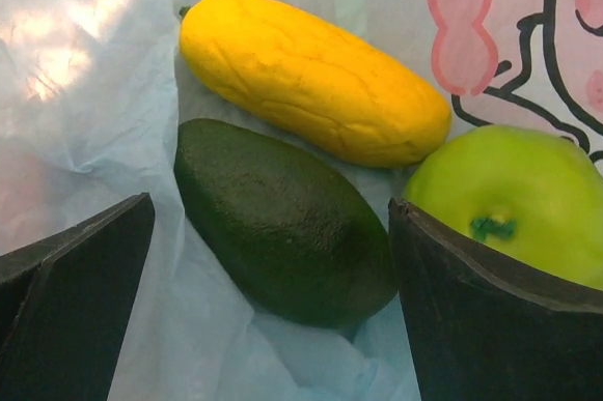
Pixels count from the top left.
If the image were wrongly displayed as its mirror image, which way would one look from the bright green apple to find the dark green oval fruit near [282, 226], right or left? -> right
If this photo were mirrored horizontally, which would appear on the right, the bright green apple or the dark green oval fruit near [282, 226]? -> the dark green oval fruit
